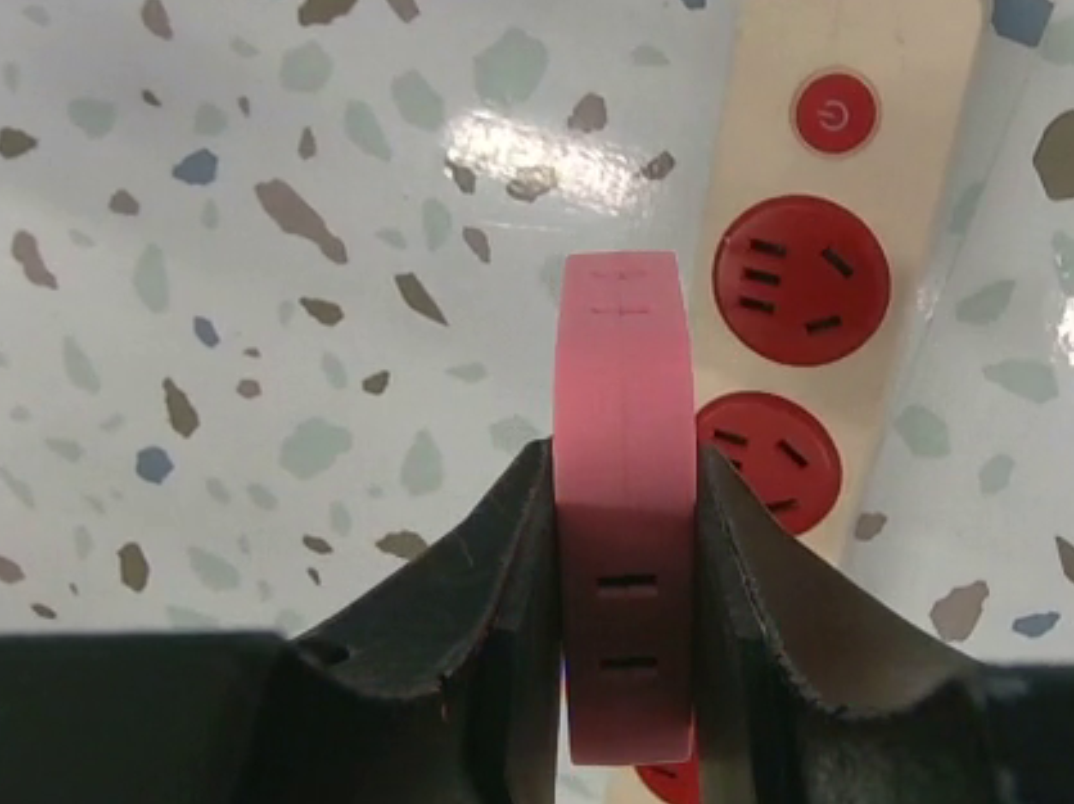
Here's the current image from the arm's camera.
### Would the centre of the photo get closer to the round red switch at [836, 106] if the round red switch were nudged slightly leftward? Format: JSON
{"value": "yes"}

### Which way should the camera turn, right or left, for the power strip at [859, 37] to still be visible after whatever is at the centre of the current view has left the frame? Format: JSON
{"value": "right"}

